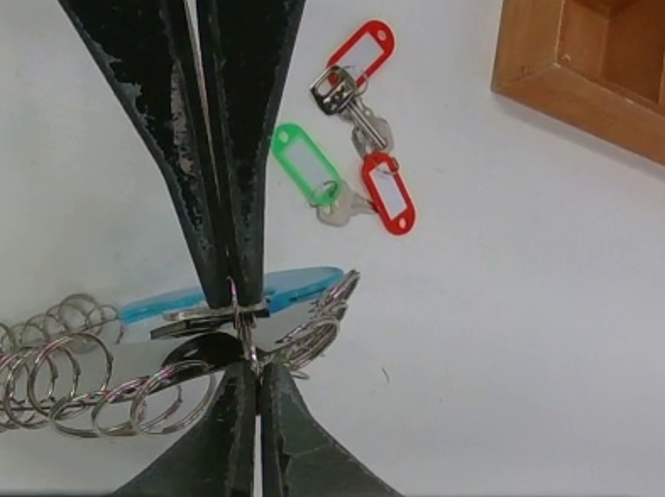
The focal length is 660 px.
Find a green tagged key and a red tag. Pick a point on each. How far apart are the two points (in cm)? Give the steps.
Green tagged key: pixel (305, 163), depth ~ 34.2 cm
Red tag: pixel (391, 198), depth ~ 36.3 cm
Offset in the image plane ~ 5.1 cm
Depth offset = 36.3 - 34.2 = 2.1 cm
Distance = sqrt(offset in the image plane**2 + depth offset**2) = sqrt(5.1**2 + 2.1**2) = 5.5 cm
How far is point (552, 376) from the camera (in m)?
0.42
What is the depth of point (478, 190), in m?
0.39
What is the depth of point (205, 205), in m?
0.12
